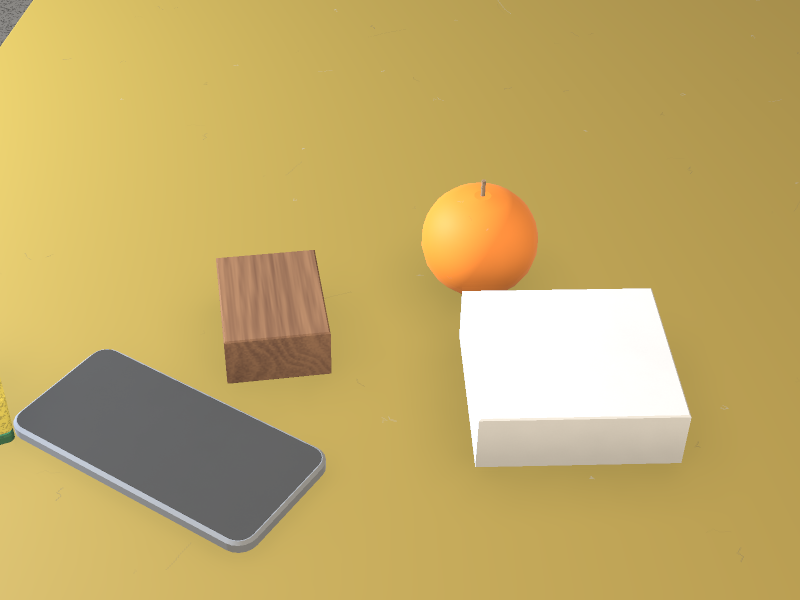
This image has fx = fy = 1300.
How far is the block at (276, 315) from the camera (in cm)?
69.4
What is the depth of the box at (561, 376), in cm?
66.2
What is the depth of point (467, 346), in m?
0.688
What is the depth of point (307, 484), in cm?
63.8
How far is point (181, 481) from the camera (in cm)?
63.6
